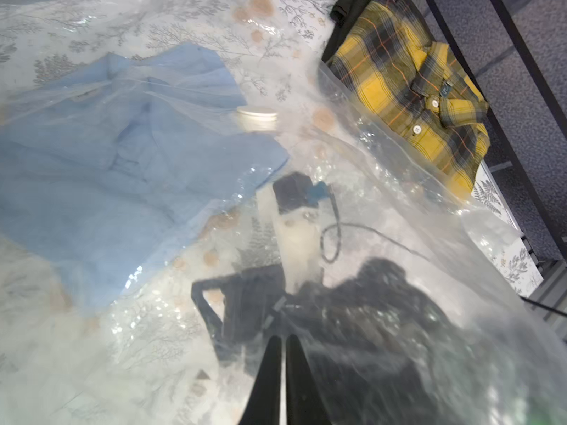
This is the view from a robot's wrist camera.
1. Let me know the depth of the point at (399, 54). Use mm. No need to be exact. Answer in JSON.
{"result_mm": 410}
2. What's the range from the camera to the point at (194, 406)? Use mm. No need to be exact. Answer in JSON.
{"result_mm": 265}
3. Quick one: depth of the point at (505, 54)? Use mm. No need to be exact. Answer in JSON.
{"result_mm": 442}
